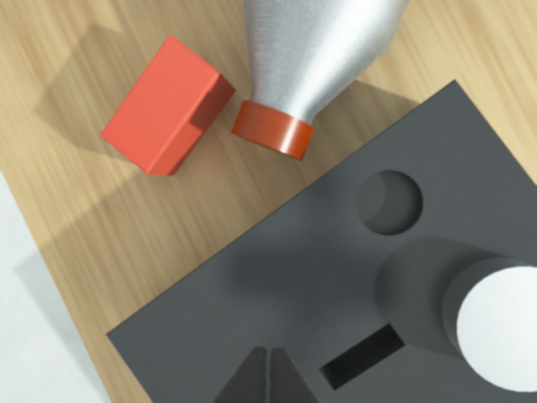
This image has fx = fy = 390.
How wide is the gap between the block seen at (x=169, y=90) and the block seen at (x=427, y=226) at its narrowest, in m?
0.043
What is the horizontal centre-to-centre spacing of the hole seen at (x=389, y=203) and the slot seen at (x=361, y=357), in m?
0.056
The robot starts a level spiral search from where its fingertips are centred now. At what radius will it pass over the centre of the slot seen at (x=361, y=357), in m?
0.033
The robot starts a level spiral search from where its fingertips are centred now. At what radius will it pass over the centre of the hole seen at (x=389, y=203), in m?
0.052
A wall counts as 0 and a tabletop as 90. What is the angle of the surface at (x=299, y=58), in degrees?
62
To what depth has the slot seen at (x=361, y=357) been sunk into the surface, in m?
0.013
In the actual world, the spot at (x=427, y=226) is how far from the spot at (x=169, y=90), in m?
0.110
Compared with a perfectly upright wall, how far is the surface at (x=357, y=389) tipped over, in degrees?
90
